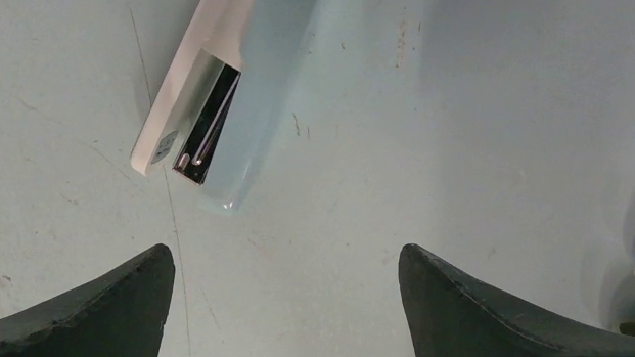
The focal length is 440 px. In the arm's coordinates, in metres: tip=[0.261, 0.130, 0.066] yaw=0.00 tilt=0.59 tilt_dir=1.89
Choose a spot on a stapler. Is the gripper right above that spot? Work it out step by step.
Stapler: pixel (235, 88)
Spot straight below the gripper: (312, 198)
Offset right in the image: about -0.025 m
Offset up in the image: about 0.052 m
Image right, in the arm's axes = (cos(yaw), sin(yaw)) = (cos(0.00), sin(0.00)) = (1.000, 0.000)
Image up, in the arm's axes = (-sin(yaw), cos(yaw)) = (0.000, 1.000)
Move = offset right * image right + offset up * image up = -0.025 * (1.000, 0.000) + 0.052 * (0.000, 1.000) = (-0.025, 0.052) m
Goal = tip + move = (0.261, 0.130) + (-0.025, 0.052) = (0.236, 0.182) m
Length of the move = sqrt((-0.025)^2 + 0.052^2) = 0.058 m
Lined up (within 0.02 m)? 0.058 >= 0.02, so no
